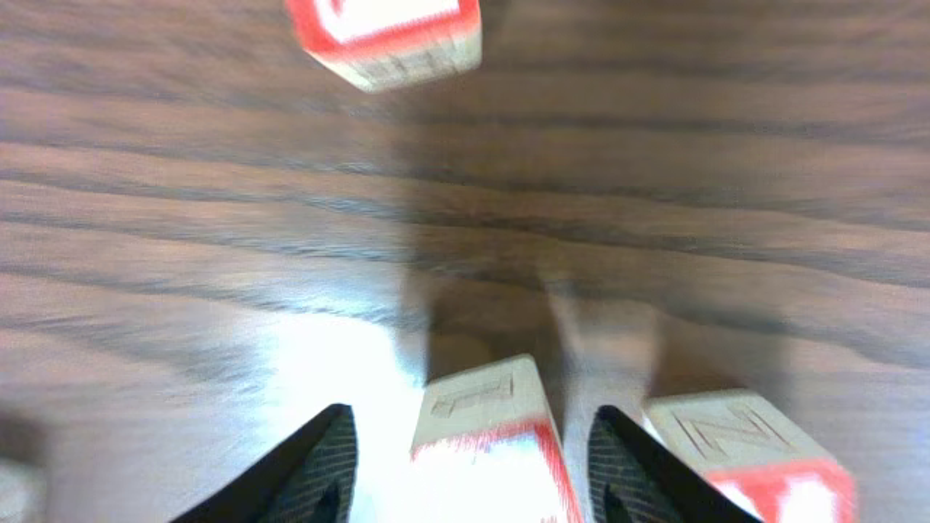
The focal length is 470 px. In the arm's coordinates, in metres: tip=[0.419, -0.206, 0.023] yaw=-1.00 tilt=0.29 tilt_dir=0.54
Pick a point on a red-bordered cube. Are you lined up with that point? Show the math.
Red-bordered cube: at (487, 436)
Going straight down, the gripper lands at: (463, 428)
Gap right in the picture: about 0.004 m
Gap up in the picture: about 0.001 m
Picture right, in the arm's axes = (cos(yaw), sin(yaw)) = (cos(-1.00), sin(-1.00)) = (0.540, -0.841)
Picture up, in the arm's axes = (-sin(yaw), cos(yaw)) = (0.841, 0.540)
Move = gap right * picture right + gap up * picture up = 0.004 * (0.540, -0.841) + 0.001 * (0.841, 0.540) = (0.003, -0.003) m
Target = tip + move = (0.419, -0.206) + (0.003, -0.003) = (0.422, -0.209) m
Distance to move = sqrt(0.003^2 + (-0.003)^2) = 0.004 m
Lined up (within 0.02 m)? 0.004 < 0.02, so yes
